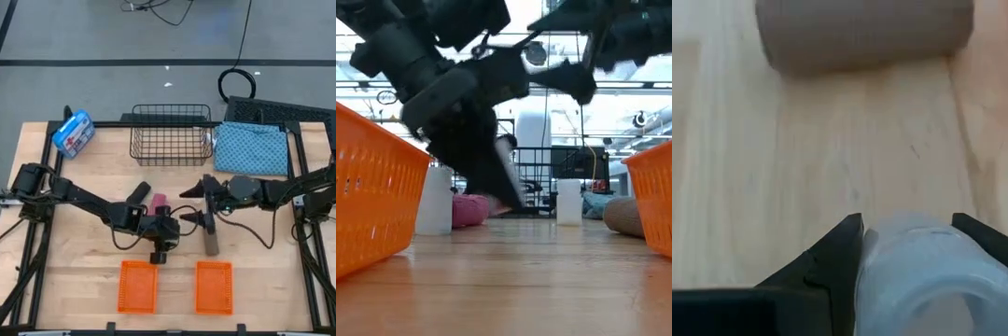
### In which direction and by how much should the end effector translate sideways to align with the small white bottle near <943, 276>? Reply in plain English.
0.4 centimetres right.

